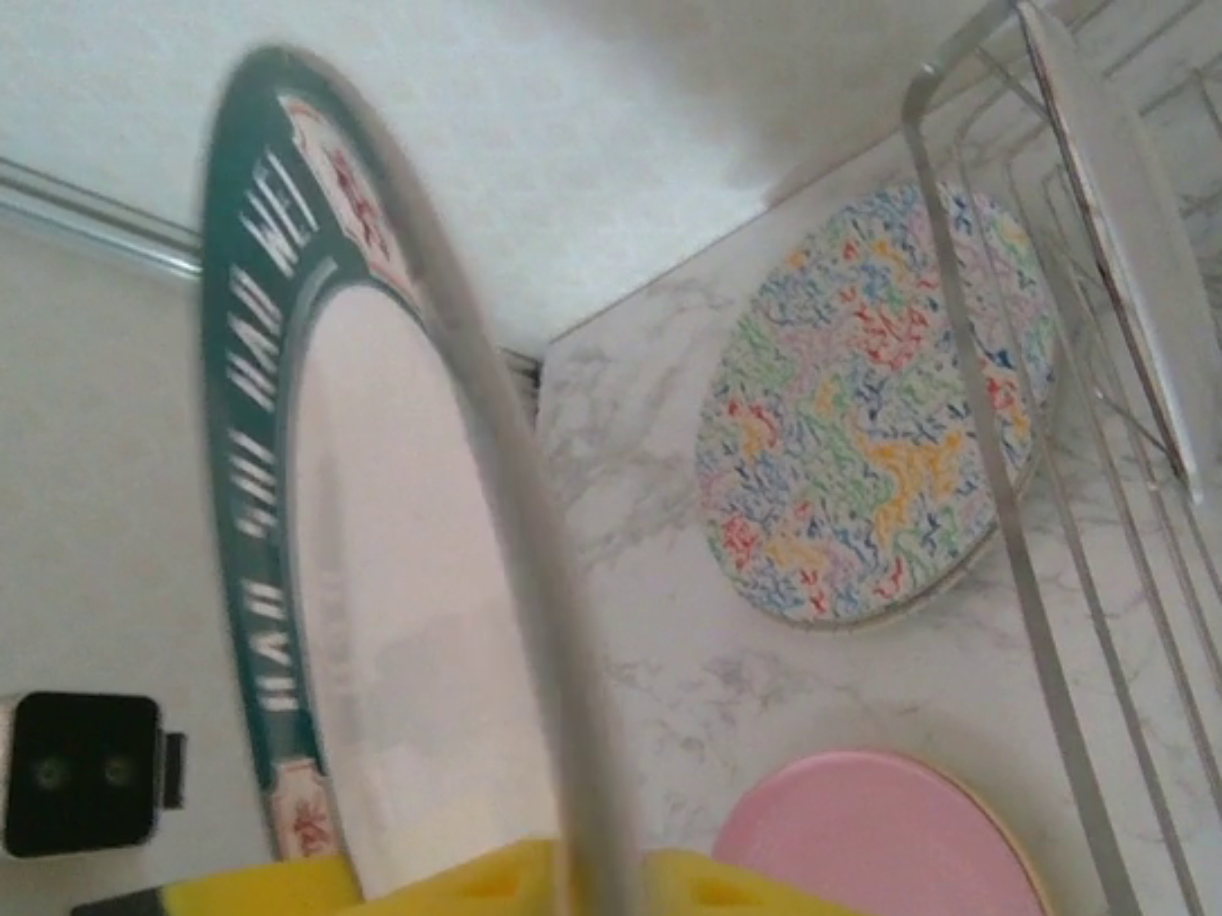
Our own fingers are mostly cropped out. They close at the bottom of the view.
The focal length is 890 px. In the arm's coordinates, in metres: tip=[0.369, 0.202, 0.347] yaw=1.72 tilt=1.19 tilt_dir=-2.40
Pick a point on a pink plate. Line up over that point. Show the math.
Pink plate: at (869, 831)
Where the gripper would land: right of the image
Offset right in the image ≈ -0.213 m
Offset up in the image ≈ 0.057 m
Image right, in the arm's axes = (cos(yaw), sin(yaw)) = (cos(1.72), sin(1.72)) = (-0.149, 0.989)
Image up, in the arm's axes = (-sin(yaw), cos(yaw)) = (-0.989, -0.149)
Move = offset right * image right + offset up * image up = -0.213 * (-0.149, 0.989) + 0.057 * (-0.989, -0.149) = (-0.025, -0.219) m
New position = tip + move = (0.369, 0.202) + (-0.025, -0.219) = (0.344, -0.017) m
Length of the move = sqrt((-0.025)^2 + (-0.219)^2) = 0.220 m
Already lined up (within 0.02 m)? 0.220 >= 0.02, so no
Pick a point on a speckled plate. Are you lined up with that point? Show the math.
Speckled plate: at (845, 496)
Where the gripper would land: right of the image
Offset right in the image ≈ -0.198 m
Offset up in the image ≈ 0.237 m
Image right, in the arm's axes = (cos(yaw), sin(yaw)) = (cos(1.72), sin(1.72)) = (-0.149, 0.989)
Image up, in the arm's axes = (-sin(yaw), cos(yaw)) = (-0.989, -0.149)
Move = offset right * image right + offset up * image up = -0.198 * (-0.149, 0.989) + 0.237 * (-0.989, -0.149) = (-0.205, -0.231) m
New position = tip + move = (0.369, 0.202) + (-0.205, -0.231) = (0.164, -0.029) m
Length of the move = sqrt((-0.205)^2 + (-0.231)^2) = 0.309 m
Lined up (within 0.02 m)? 0.309 >= 0.02, so no
